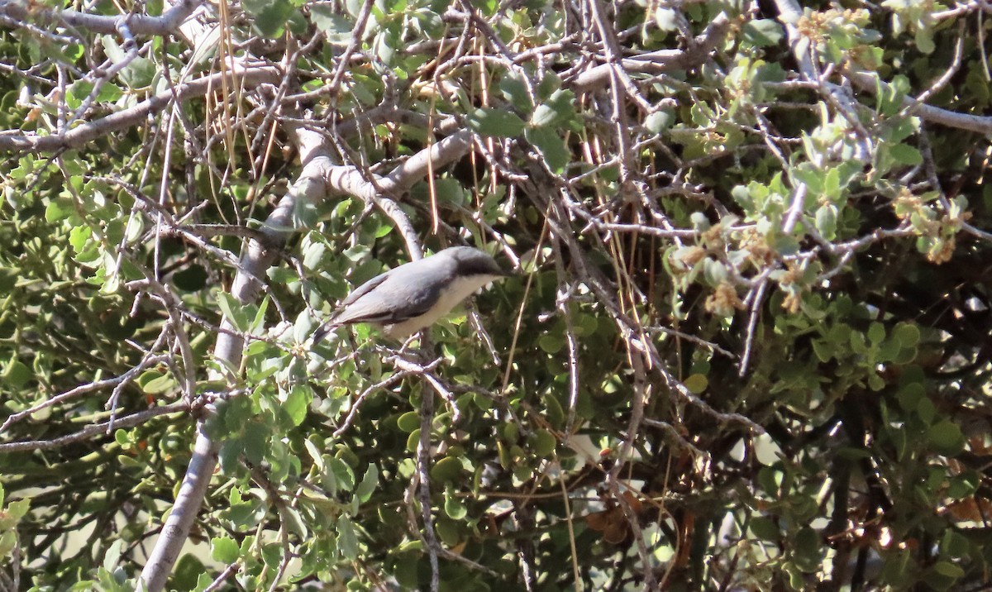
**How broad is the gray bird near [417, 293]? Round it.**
0.04 metres

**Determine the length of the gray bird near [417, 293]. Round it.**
Maybe 0.10 metres.

